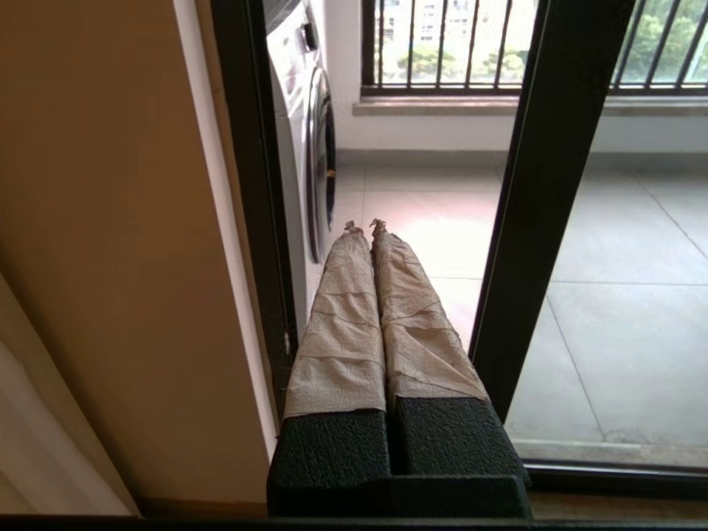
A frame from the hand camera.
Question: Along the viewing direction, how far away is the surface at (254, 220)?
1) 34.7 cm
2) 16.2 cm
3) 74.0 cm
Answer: 3) 74.0 cm

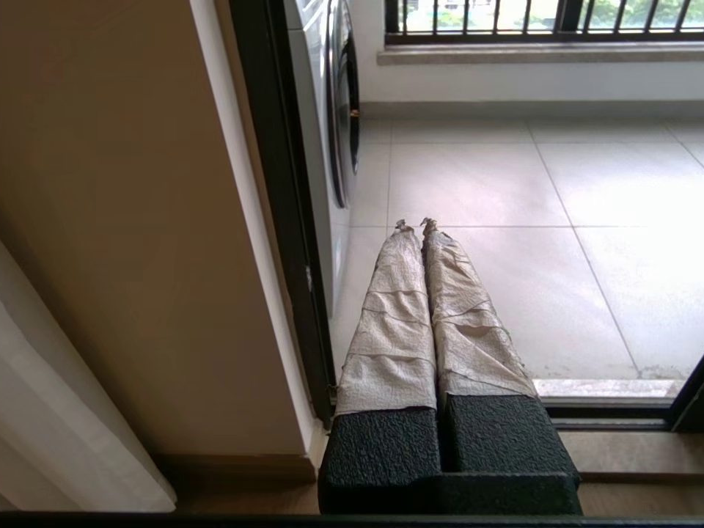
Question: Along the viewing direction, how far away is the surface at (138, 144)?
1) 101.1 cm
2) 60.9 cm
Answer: 2) 60.9 cm

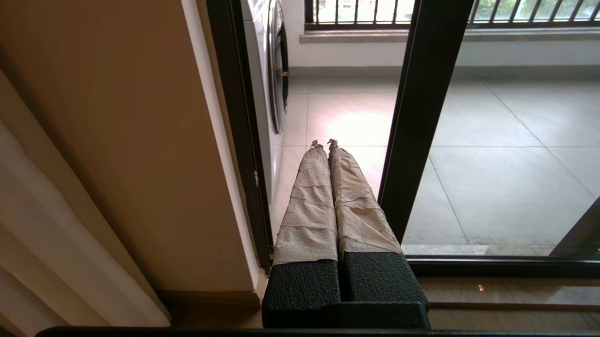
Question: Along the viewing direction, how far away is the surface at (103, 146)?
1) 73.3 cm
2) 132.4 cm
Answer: 1) 73.3 cm

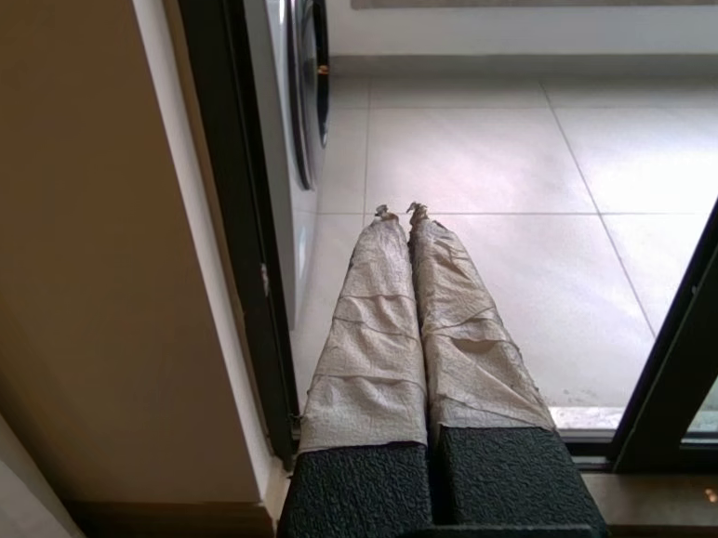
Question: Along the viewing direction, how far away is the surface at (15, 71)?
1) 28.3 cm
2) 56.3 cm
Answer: 2) 56.3 cm

